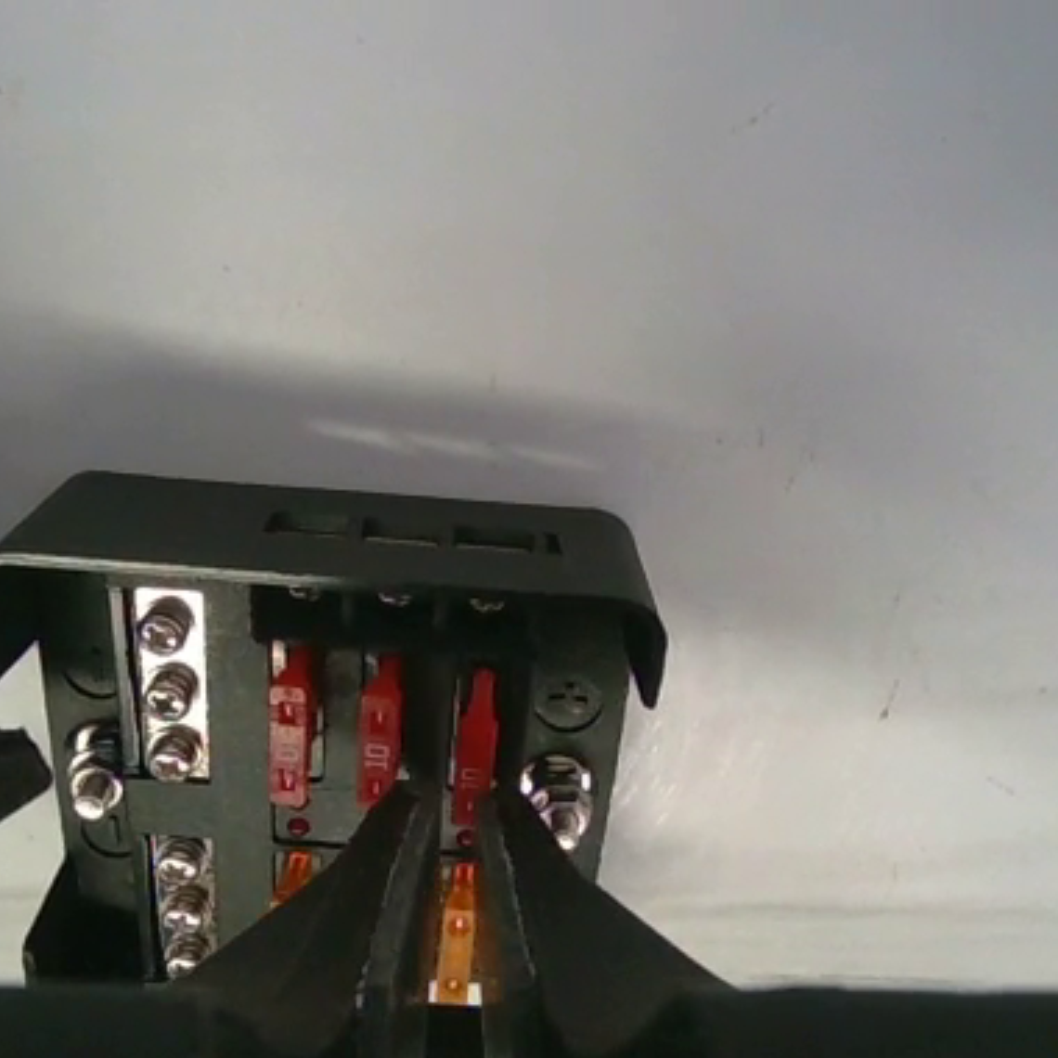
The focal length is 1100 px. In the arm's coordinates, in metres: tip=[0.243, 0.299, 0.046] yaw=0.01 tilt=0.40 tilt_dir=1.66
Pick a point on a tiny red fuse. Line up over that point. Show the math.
Tiny red fuse: at (290, 689)
Where the gripper would land: (436, 789)
Gap right in the image: about -0.019 m
Gap up in the image: about 0.016 m
Image right, in the arm's axes = (cos(yaw), sin(yaw)) = (cos(0.01), sin(0.01)) = (1.000, 0.010)
Image up, in the arm's axes = (-sin(yaw), cos(yaw)) = (-0.010, 1.000)
Move = gap right * image right + gap up * image up = -0.019 * (1.000, 0.010) + 0.016 * (-0.010, 1.000) = (-0.019, 0.016) m
Target = tip + move = (0.243, 0.299) + (-0.019, 0.016) = (0.224, 0.315) m
Length of the move = sqrt((-0.019)^2 + 0.016^2) = 0.025 m
Lined up already (within 0.02 m)? 0.025 >= 0.02, so no
